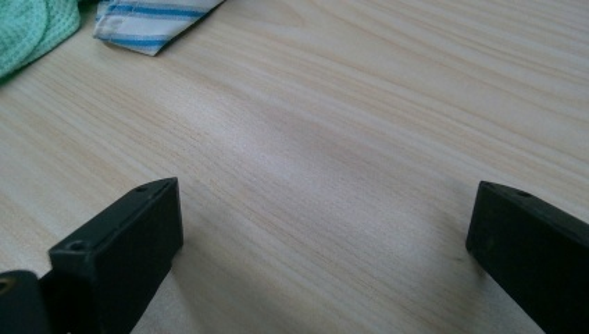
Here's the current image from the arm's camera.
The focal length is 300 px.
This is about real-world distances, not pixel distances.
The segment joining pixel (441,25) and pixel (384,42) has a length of 32 millimetres.
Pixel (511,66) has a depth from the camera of 134 millimetres.
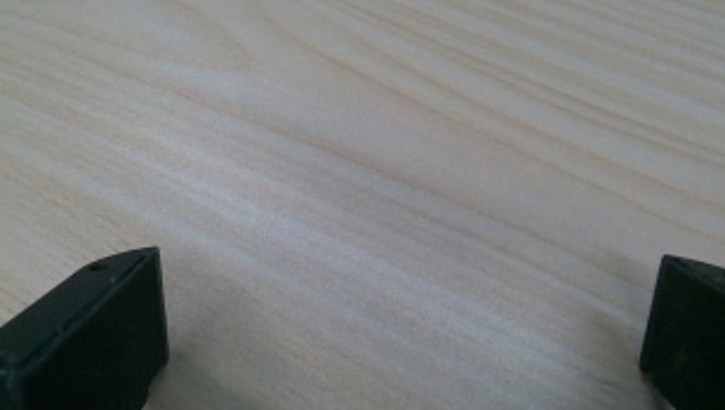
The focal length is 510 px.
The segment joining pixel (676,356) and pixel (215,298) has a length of 82 millimetres.
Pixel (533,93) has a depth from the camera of 133 millimetres.
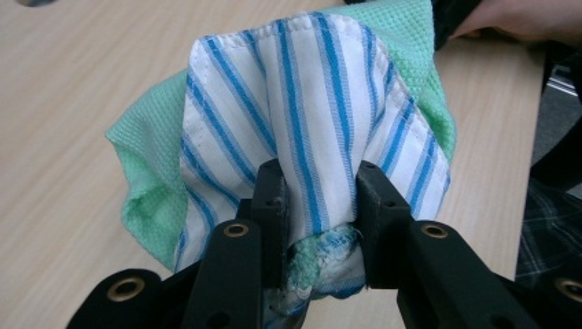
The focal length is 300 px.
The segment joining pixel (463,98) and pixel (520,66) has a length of 84 millimetres.
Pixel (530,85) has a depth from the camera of 299 millimetres.
